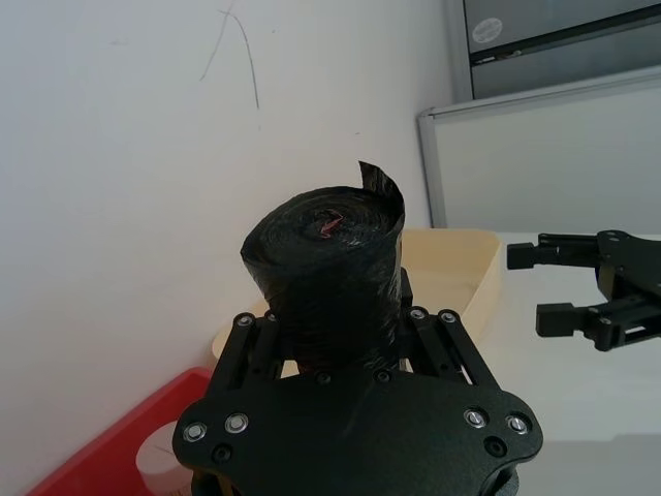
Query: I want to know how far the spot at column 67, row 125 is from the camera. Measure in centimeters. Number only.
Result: 32.5
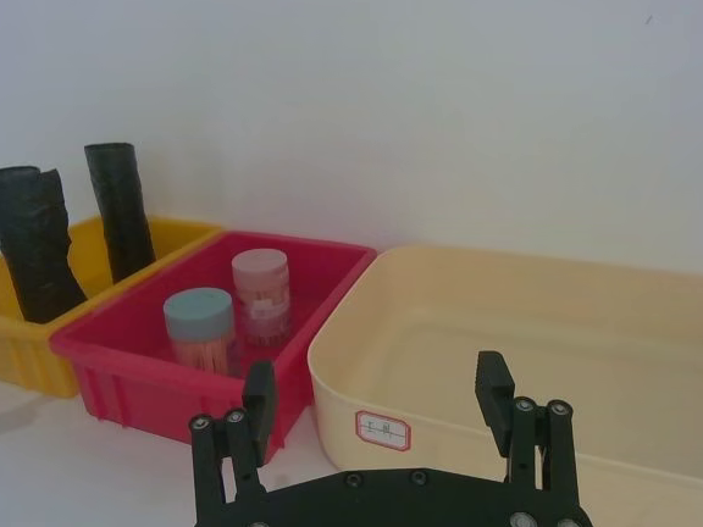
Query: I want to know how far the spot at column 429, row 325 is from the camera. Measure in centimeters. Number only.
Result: 47.1
